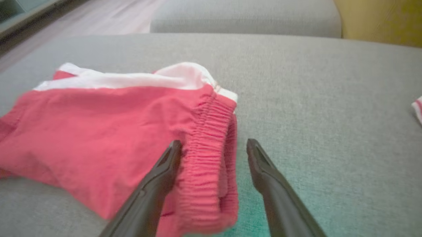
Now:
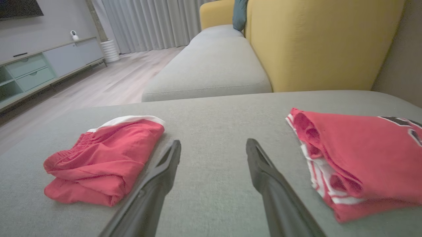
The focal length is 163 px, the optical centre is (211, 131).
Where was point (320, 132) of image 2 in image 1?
out of view
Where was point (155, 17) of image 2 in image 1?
out of view
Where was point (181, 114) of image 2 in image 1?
[204, 61]
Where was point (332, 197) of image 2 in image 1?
out of view
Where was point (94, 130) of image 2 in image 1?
[49, 81]
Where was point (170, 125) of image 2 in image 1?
hidden
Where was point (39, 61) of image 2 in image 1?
out of view
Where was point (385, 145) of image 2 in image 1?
out of view
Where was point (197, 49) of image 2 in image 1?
out of view
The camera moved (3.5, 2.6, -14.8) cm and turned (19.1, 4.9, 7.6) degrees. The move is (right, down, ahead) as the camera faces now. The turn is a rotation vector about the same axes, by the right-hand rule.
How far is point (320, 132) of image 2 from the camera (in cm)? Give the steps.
Same point in image 1: out of view, so can't triangulate
Depth ≈ 22.4 cm
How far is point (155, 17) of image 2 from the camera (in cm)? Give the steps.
Same point in image 1: out of view, so can't triangulate
Depth ≈ 324.1 cm
